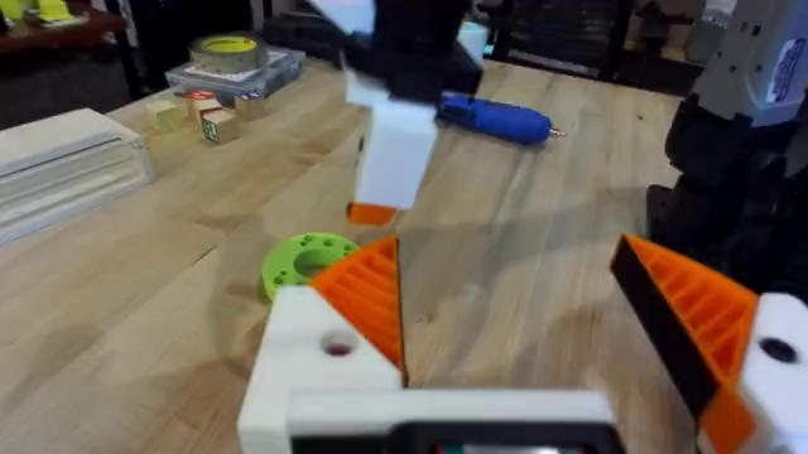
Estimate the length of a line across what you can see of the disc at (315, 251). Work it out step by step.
Real size ≈ 8.3 cm
Opposite edges: (261, 279), (345, 237)
Size in the image = √((345 − 261)² + (279 − 237)²) = 94 px
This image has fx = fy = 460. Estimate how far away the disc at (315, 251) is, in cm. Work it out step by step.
Distance = focal length × real size ÷ size in the image = 460 × 8.3 ÷ 94 = 40.6 cm
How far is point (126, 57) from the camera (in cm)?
238.8
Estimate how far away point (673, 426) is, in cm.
31.3
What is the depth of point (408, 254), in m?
0.44
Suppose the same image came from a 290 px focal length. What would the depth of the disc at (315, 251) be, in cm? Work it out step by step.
Distance = focal length × real size ÷ size in the image = 290 × 8.3 ÷ 94 = 25.6 cm
